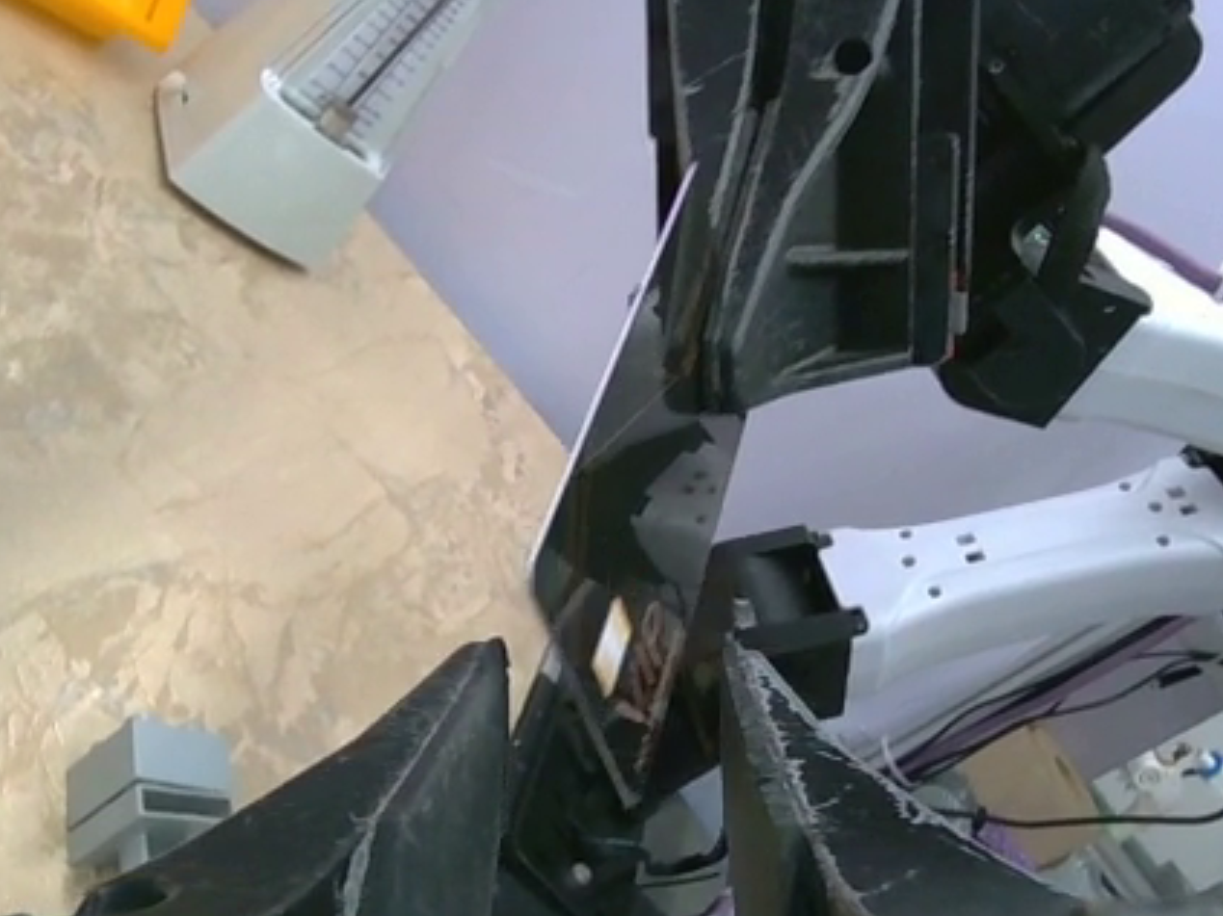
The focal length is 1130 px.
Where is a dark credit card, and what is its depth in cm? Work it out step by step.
Pixel: (631, 530)
Opposite edges: (571, 464), (721, 507)
Span in the image = sqrt((721 - 571)**2 + (507 - 464)**2) = 156 px
Physical span ~ 2.6 cm
Distance from the camera = focal length * physical span / span in the image = 1130 * 2.6 / 156 = 18.8 cm
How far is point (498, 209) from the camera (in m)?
0.738
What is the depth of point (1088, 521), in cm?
51.0
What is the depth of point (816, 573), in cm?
50.0
